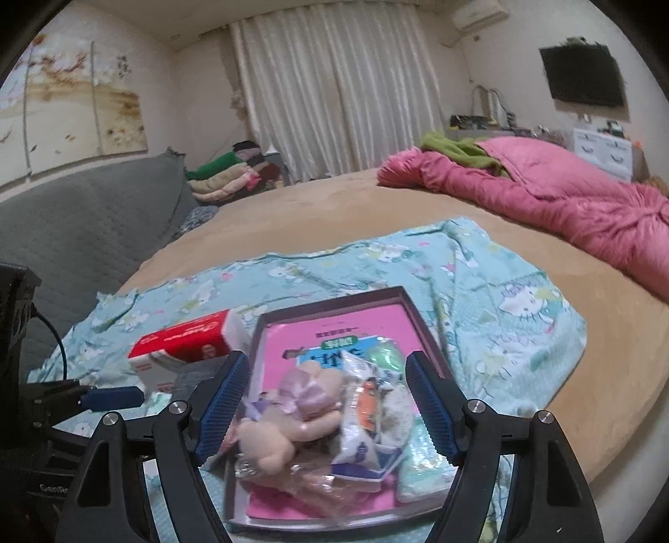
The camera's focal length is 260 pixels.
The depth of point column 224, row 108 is 218.9cm.
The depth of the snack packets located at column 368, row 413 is 18.4cm.
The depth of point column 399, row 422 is 18.5cm.
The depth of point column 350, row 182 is 140.2cm.
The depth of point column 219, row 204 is 180.7cm.
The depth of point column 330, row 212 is 91.6cm.
